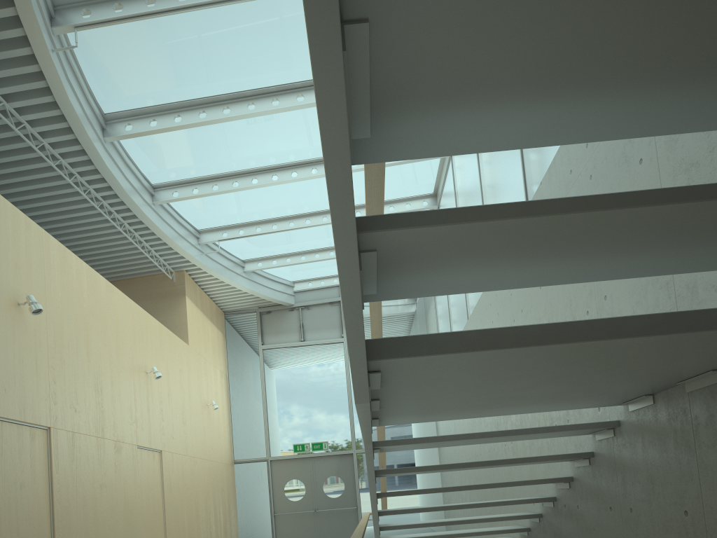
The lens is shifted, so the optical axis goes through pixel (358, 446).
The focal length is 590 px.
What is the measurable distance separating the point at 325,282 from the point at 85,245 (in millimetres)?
5812

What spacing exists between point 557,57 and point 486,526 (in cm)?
765

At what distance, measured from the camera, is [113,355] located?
24.9ft

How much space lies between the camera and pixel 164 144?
790cm

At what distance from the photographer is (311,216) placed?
10.6 meters

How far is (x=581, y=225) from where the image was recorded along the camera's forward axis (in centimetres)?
139

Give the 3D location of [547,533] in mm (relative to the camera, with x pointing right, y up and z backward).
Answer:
(1709, -778, -5369)

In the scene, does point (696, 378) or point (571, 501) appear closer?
point (696, 378)

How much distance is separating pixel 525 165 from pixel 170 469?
21.9 ft

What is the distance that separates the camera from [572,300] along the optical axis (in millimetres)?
4251

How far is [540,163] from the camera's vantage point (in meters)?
4.79

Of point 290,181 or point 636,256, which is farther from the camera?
point 290,181

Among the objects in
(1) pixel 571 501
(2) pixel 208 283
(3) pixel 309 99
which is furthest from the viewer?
(2) pixel 208 283

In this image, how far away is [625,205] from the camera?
4.31ft

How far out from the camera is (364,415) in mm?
2245

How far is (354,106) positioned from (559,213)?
1.66 ft

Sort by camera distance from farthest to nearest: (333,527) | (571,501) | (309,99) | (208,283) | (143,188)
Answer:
(333,527) → (208,283) → (143,188) → (309,99) → (571,501)

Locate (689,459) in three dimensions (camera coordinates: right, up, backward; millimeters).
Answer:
(1593, -61, -2865)

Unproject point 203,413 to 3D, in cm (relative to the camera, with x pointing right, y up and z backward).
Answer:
(-300, 65, -1149)

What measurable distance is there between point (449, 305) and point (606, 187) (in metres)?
6.86

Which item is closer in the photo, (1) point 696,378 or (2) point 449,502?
(1) point 696,378

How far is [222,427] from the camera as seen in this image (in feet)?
42.2

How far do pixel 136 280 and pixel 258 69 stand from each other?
5366 millimetres
